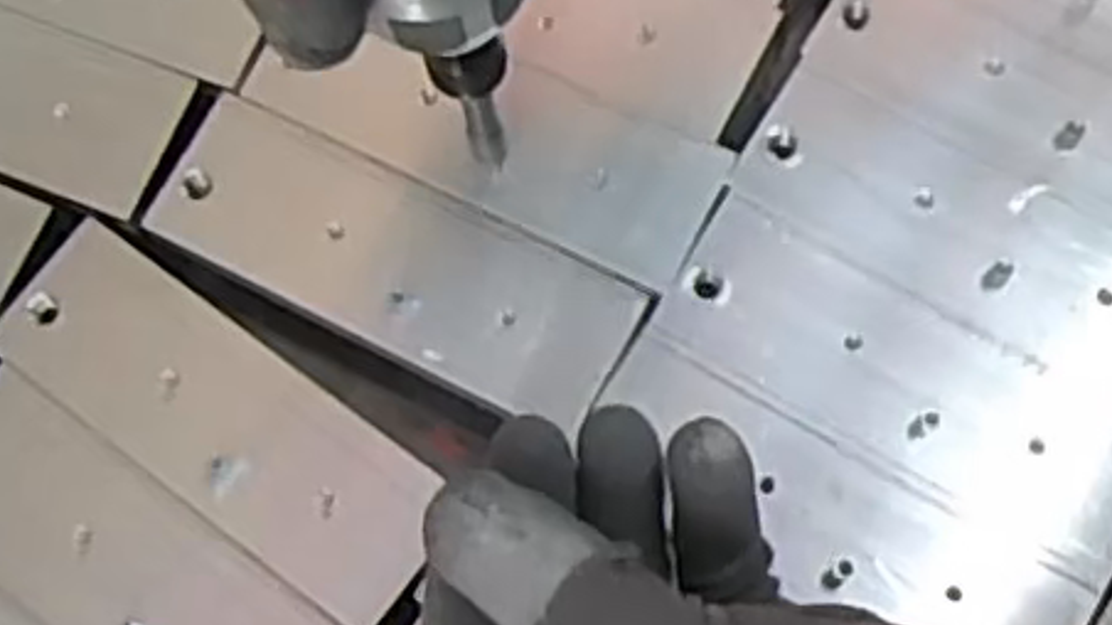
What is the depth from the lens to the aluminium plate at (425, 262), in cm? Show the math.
Edge pixels: (183, 158), (610, 369)
Real size across the view ≈ 11.9 cm
Size in pixels = √((610 - 183)² + (369 - 158)²) = 476 px
Focal length ≈ 1440 px
Depth = focal length · real size / size in pixels = 1440 · 11.9 / 476 = 36.0 cm
